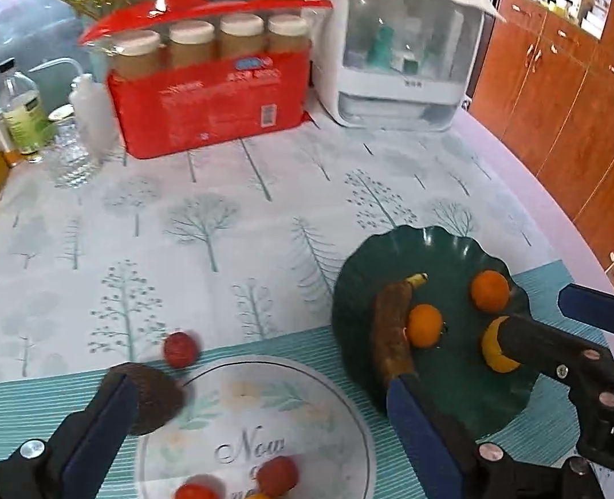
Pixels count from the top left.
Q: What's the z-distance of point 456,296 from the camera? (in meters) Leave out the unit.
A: 0.366
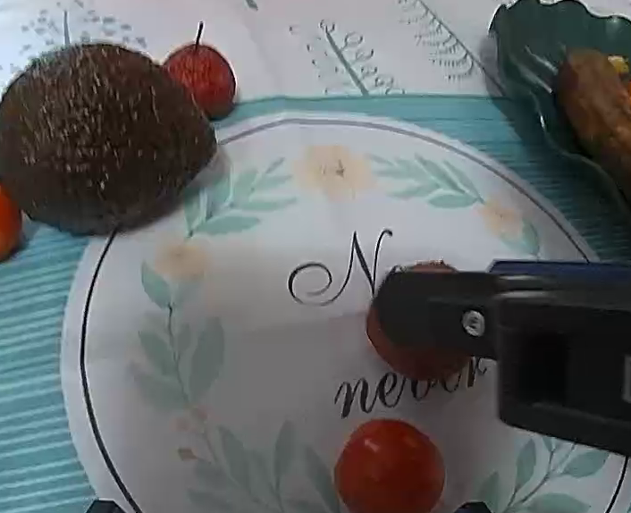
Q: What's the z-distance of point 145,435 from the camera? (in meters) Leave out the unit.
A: 0.140
